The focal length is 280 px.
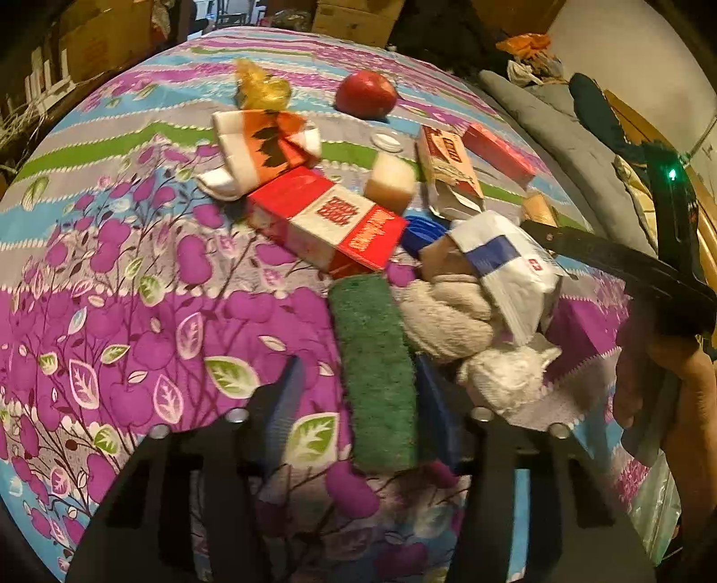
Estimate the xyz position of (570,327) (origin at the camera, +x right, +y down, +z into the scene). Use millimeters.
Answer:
(204, 31, 210)

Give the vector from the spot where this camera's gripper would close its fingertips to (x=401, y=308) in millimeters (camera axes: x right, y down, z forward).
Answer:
(20, -29, 5)

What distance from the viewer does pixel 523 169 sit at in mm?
342

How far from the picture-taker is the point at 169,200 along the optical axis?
13.4 cm

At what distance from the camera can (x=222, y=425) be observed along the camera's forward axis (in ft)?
0.224

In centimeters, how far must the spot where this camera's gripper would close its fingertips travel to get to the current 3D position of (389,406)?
3.2

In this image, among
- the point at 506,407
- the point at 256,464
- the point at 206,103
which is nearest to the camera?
the point at 256,464

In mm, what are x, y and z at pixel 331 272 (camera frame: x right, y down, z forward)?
(-16, -13, 151)

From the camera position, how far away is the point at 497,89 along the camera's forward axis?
0.843m

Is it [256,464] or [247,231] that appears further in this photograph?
[247,231]

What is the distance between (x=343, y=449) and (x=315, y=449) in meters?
0.012

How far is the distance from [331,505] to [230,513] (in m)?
0.065

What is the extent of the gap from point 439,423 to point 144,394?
12.1 centimetres

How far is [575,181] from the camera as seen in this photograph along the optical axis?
58.2 centimetres

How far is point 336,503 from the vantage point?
0.090 m

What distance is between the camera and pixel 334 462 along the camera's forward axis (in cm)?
10.0

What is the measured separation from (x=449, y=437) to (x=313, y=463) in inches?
2.33

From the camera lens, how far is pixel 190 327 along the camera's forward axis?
109 millimetres

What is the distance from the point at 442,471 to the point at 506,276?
0.322ft

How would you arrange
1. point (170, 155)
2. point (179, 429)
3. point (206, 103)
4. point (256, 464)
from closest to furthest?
point (256, 464) → point (179, 429) → point (170, 155) → point (206, 103)

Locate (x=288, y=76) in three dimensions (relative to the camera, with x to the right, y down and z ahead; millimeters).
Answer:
(-114, -344, 318)

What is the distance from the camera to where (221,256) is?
133mm

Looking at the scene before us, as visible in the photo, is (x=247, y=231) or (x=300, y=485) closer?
(x=300, y=485)

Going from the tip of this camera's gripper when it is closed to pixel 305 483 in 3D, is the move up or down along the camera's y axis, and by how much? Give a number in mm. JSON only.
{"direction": "down", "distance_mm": 41}

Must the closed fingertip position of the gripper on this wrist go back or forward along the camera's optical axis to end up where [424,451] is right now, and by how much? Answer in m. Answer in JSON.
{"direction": "back", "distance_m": 0.036}

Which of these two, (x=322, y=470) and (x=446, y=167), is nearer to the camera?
(x=322, y=470)

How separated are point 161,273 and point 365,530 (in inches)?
6.19
